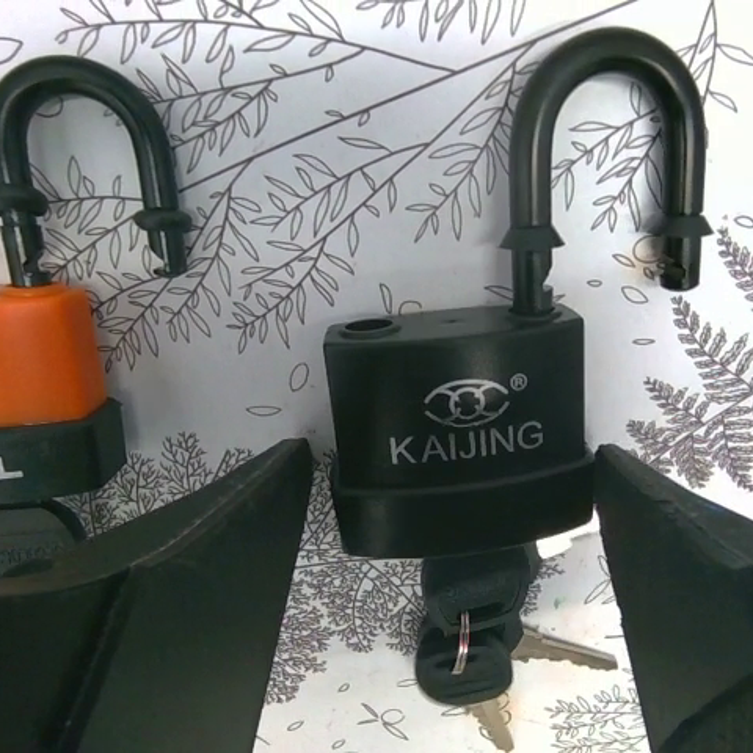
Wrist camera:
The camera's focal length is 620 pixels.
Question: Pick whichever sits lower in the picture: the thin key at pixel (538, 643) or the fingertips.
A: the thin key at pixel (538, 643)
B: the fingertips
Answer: A

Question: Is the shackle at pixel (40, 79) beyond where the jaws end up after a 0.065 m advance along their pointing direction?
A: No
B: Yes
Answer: A

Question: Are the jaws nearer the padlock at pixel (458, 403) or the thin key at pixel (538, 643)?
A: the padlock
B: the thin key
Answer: A

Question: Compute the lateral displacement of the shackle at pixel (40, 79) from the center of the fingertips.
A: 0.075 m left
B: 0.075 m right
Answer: A

